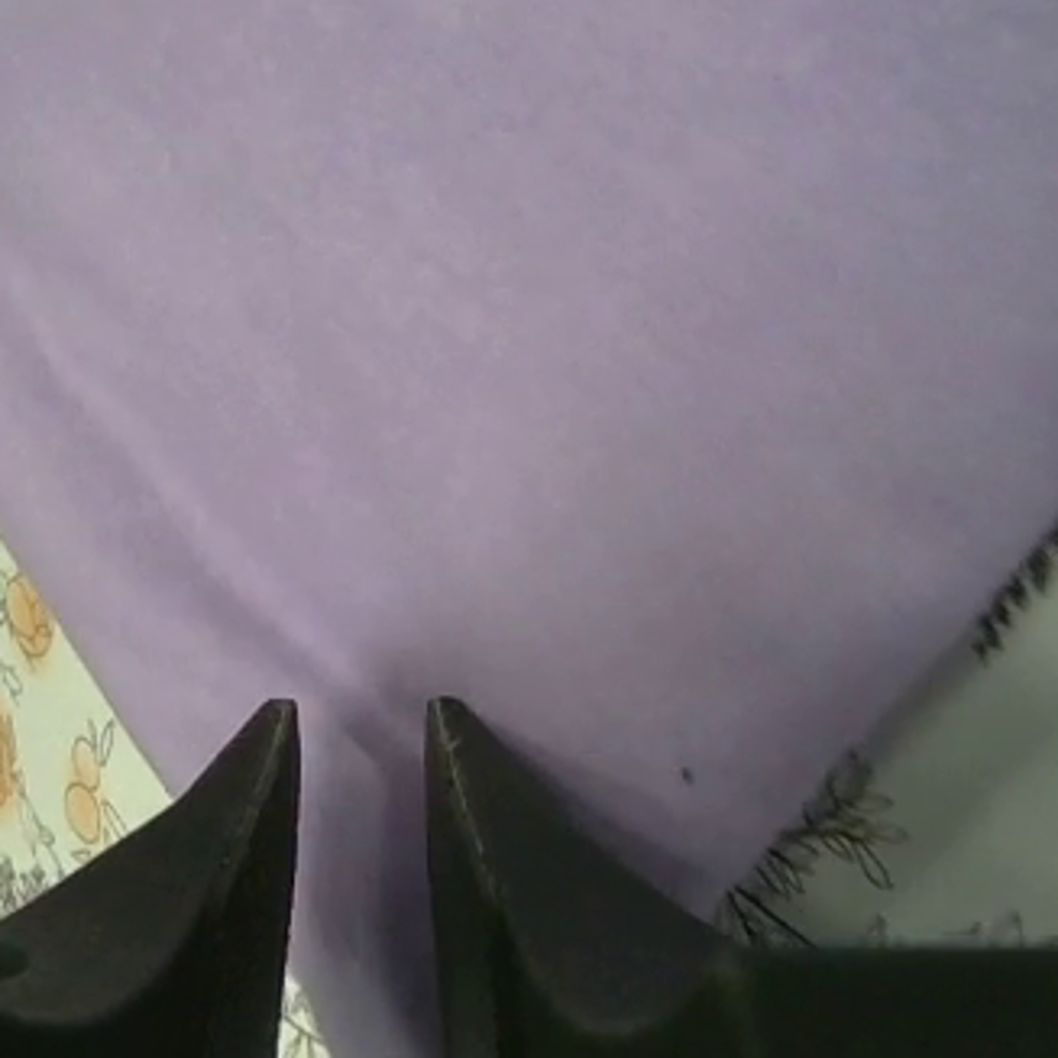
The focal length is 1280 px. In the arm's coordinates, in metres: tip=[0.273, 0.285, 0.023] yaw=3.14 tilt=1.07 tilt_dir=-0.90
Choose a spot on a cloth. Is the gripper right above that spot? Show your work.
Cloth: pixel (554, 247)
Going straight down, the gripper lands at: (403, 716)
Gap right in the image ≈ 0.025 m
Gap up in the image ≈ 0.053 m
Image right, in the arm's axes = (cos(yaw), sin(yaw)) = (cos(3.14), sin(3.14)) = (-1.000, 0.002)
Image up, in the arm's axes = (-sin(yaw), cos(yaw)) = (-0.002, -1.000)
Move = gap right × image right + gap up × image up = 0.025 × (-1.000, 0.002) + 0.053 × (-0.002, -1.000) = (-0.025, -0.053) m
Goal = tip + move = (0.273, 0.285) + (-0.025, -0.053) = (0.248, 0.232) m
Length of the move = √((-0.025)² + (-0.053)²) = 0.059 m
Lined up (within 0.02 m)? 0.059 ≥ 0.02, so no
